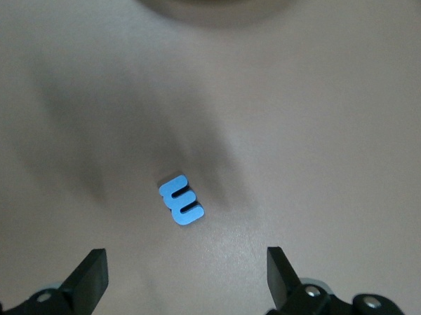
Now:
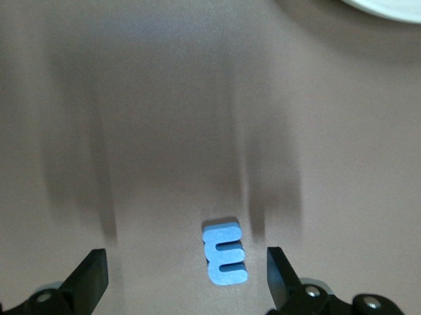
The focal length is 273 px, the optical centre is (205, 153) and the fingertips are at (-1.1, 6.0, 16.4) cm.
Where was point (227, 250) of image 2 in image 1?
[181, 196]
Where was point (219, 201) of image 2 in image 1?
[164, 163]
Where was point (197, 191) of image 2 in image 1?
[145, 161]
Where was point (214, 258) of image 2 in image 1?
[174, 205]
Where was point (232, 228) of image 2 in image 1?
[178, 177]
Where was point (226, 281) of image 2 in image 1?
[189, 220]
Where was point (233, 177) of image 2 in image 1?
[168, 141]
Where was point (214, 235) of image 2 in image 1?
[168, 188]
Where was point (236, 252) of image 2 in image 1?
[188, 195]
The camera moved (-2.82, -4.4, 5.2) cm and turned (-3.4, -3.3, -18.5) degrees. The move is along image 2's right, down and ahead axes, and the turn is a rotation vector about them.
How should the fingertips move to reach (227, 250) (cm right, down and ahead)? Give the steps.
Same point in image 1: (181, 196)
Lens distortion: small
Corrected for the turn = (181, 196) rotated by (3.4, 3.3, 18.5) degrees = (187, 172)
Shift in y = 172 - 250 = -78 px
Pixels from centre = 172 - 153 = 19 px
Depth = (focal length * move down - pixels from centre * move ahead) / shift = (273 * (-4.4) - 19 * 5.2) / (-78) = (-1201.2 - 98.8) / (-78) = -1300 / (-78) = 16.7 cm
Right of the camera = (x - centre x) * depth / focal length = (227 - 205) * 16.7 / 273 = 1.3 cm
Down from the camera = (y - centre y) * depth / focal length = (250 - 153) * 16.7 / 273 = 5.9 cm
From the fingertips = (right, down, depth) - fingertips = (1.3, 5.9, 16.7) - (-1.1, 6.0, 16.4) = (2.4, -0.1, 0.3) cm
Between the fingers? maybe
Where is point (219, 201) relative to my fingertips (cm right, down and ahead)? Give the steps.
Same point in image 1: (164, 163)
Lens distortion: small
Corrected for the turn = (164, 163) rotated by (3.4, 3.3, 18.5) degrees = (181, 136)
Shift in y = 136 - 201 = -65 px
Pixels from centre = 136 - 153 = -17 px
Depth = (focal length * move down - pixels from centre * move ahead) / shift = (273 * (-4.4) - (-17) * 5.2) / (-65) = (-1201.2 - (-88.4)) / (-65) = -1112.8 / (-65) = 17.1 cm
Right of the camera = (x - centre x) * depth / focal length = (219 - 205) * 17.1 / 273 = 0.9 cm
Down from the camera = (y - centre y) * depth / focal length = (201 - 153) * 17.1 / 273 = 3.0 cm
From the fingertips = (right, down, depth) - fingertips = (0.9, 3.0, 17.1) - (-1.1, 6.0, 16.4) = (2.0, -3.0, 0.7) cm
Between the fingers? no
